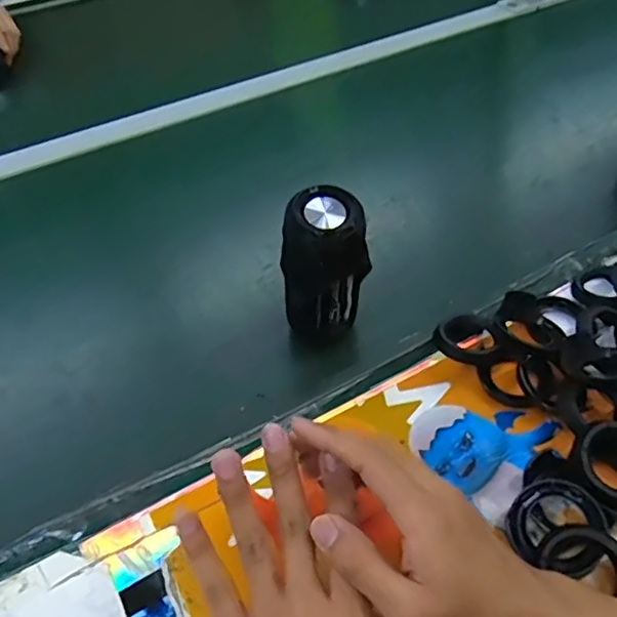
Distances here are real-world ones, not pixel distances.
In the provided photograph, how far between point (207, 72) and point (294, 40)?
291mm

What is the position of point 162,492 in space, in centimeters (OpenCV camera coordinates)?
(-11.1, 13.9, 45.5)

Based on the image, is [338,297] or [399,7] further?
[399,7]

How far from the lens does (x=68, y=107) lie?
136.4cm

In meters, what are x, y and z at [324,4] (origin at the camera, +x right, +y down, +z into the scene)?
(0.040, -0.770, 1.519)

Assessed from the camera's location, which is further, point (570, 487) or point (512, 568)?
point (570, 487)

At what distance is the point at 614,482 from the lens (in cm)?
45.4

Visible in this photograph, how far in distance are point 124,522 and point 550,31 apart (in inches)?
40.66

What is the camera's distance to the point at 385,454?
13.99 inches

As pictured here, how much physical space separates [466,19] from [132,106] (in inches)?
31.46

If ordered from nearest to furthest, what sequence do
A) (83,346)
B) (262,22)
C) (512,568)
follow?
(512,568), (83,346), (262,22)

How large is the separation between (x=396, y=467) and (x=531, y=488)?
0.142 meters

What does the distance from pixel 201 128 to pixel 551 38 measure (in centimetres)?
62.8

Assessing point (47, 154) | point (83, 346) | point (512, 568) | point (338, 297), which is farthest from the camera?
point (47, 154)

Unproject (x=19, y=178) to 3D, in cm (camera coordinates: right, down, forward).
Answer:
(-46.4, -20.9, 96.6)

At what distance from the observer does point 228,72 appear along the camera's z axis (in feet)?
5.013

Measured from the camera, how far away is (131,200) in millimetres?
1041

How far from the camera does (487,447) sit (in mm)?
473

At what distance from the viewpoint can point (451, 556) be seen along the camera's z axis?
0.325 metres

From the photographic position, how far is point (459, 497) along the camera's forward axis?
350mm

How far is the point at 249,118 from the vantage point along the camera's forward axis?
101.1cm

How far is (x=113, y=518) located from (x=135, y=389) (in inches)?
4.76

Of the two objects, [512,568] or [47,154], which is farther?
[47,154]
